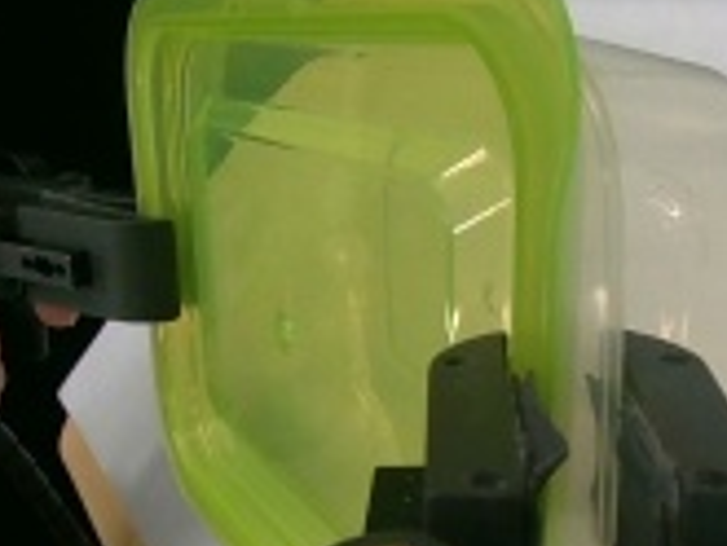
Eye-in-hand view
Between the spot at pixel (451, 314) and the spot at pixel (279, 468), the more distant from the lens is the spot at pixel (279, 468).
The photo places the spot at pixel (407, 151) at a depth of 0.170 meters.
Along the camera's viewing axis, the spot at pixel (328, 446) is 0.203 meters out.
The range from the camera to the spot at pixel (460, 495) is 0.074 meters.
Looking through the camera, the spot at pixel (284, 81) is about 0.194 meters away.
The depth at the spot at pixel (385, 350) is 0.184 meters.
